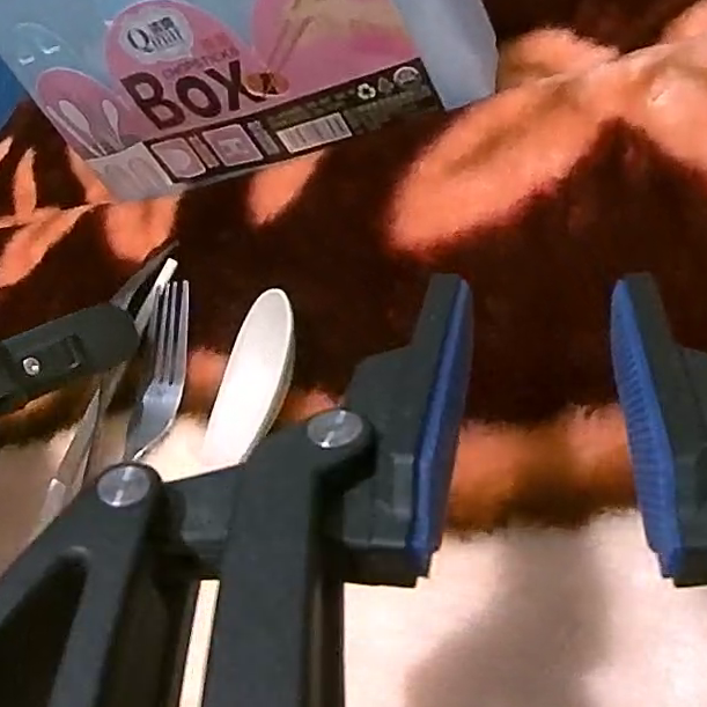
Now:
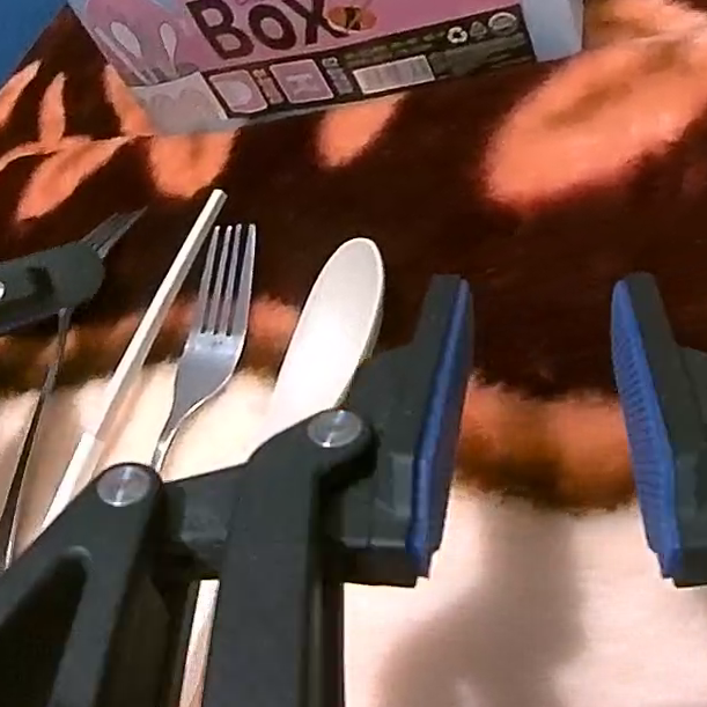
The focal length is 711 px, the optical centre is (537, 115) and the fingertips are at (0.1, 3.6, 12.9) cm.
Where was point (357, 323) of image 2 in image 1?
[272, 370]
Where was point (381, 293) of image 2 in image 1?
[290, 341]
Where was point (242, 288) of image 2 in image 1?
[180, 340]
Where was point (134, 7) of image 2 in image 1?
[77, 85]
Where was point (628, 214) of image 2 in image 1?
[523, 253]
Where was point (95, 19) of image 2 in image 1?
[45, 98]
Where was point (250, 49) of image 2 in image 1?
[182, 118]
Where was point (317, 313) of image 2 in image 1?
[241, 361]
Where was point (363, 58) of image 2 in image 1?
[284, 119]
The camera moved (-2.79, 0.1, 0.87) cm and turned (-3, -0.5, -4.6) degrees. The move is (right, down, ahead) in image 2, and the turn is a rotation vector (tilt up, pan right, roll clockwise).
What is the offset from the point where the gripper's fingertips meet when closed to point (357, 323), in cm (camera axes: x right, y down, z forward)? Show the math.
Match in image 1: (272, 370)
Lens distortion: too large to triangulate
Depth ≈ 15.9 cm
Right of the camera ≈ -4.3 cm
Down from the camera ≈ 4.9 cm
Offset = (right, down, depth) - fingertips = (-4.3, 4.9, 15.9) - (0.1, 3.6, 12.9) = (-4.4, 1.3, 3.0) cm
Between the fingers? no
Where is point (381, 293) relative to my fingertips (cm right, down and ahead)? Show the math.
Match in image 1: (290, 341)
Lens distortion: too large to triangulate
Depth ≈ 16.1 cm
Right of the camera ≈ -3.7 cm
Down from the camera ≈ 4.2 cm
Offset = (right, down, depth) - fingertips = (-3.7, 4.2, 16.1) - (0.1, 3.6, 12.9) = (-3.8, 0.6, 3.2) cm
Between the fingers? no
